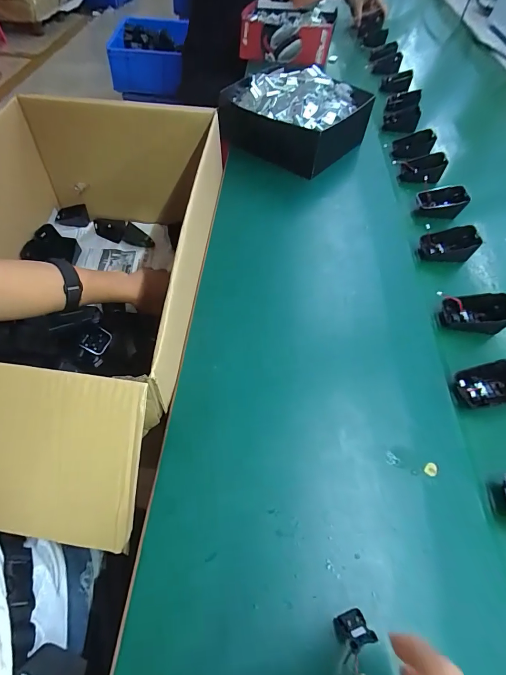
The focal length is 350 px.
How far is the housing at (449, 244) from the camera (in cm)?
50.9
